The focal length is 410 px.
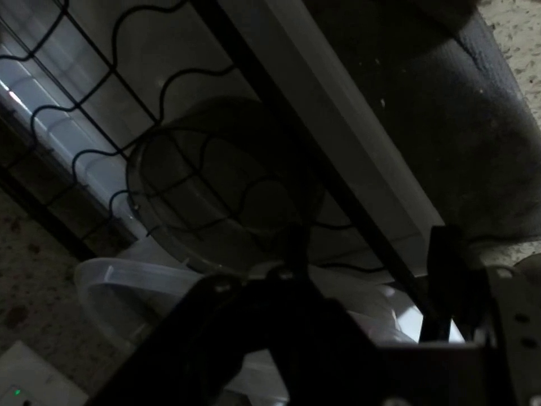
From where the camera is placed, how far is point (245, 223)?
27.4 centimetres

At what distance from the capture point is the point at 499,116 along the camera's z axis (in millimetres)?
223

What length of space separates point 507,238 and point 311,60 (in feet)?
0.581

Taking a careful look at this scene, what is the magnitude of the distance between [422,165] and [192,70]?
0.149 metres

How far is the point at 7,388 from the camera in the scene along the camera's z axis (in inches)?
11.27

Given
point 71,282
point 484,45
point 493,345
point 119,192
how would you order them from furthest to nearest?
point 71,282, point 119,192, point 484,45, point 493,345

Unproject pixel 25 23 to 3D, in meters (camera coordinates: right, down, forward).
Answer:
(-0.142, -0.104, 0.248)

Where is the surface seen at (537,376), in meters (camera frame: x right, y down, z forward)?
(0.048, 0.031, 0.073)

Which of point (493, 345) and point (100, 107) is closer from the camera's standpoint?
point (493, 345)

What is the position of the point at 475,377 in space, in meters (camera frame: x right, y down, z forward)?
(0.042, 0.036, 0.084)

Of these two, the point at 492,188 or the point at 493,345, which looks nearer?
the point at 493,345

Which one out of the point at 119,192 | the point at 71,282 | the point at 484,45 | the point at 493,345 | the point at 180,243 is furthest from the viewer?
the point at 71,282

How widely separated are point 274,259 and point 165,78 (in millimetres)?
127

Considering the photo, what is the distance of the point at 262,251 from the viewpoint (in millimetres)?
278

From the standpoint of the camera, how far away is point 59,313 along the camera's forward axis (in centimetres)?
32.5

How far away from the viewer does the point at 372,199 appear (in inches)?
9.30

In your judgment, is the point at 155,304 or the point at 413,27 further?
the point at 155,304

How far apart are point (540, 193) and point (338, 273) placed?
0.430ft

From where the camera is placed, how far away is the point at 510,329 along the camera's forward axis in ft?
0.292

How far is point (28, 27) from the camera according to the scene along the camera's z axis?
0.249m

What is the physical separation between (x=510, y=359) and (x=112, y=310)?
27.8 cm

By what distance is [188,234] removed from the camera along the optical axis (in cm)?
27.3

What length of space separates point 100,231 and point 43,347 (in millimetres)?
93
